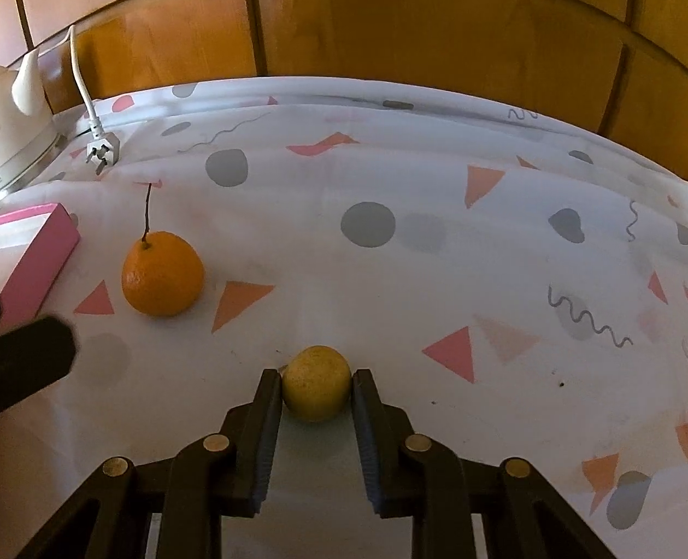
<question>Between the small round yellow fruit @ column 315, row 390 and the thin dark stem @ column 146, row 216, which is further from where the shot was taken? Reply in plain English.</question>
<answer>The thin dark stem, I'd say.</answer>
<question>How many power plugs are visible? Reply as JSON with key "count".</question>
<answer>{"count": 1}</answer>
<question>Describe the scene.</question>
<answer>A black gripper holds a small round yellowish object above a pale patterned cloth. An orange fruit with a thin dark stem lies nearby, with part of a pink-edged object and a white appliance at the left. Shiny brown panels run along the back.</answer>
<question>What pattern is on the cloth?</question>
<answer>The pale cloth is printed with scattered triangles, rounded spots and wavy lines in pink, orange and grey.</answer>
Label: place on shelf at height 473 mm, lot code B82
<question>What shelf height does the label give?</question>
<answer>The label gives a shelf height of 473 mm.</answer>
